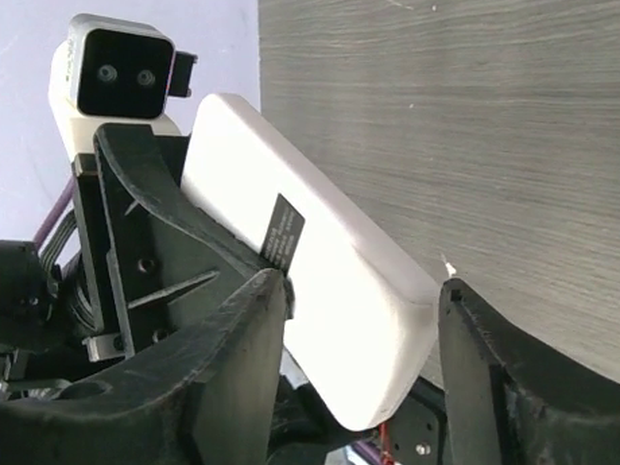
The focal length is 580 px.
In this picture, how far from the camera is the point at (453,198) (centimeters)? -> Estimated at 41.4 centimeters.
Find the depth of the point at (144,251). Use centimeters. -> It's about 24.4 centimeters away.
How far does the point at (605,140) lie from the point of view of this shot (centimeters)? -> 30.2 centimeters, roughly.
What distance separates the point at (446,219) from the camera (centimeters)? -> Looks like 42.3 centimeters.
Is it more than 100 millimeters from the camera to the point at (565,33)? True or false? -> True.
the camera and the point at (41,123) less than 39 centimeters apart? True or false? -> False.
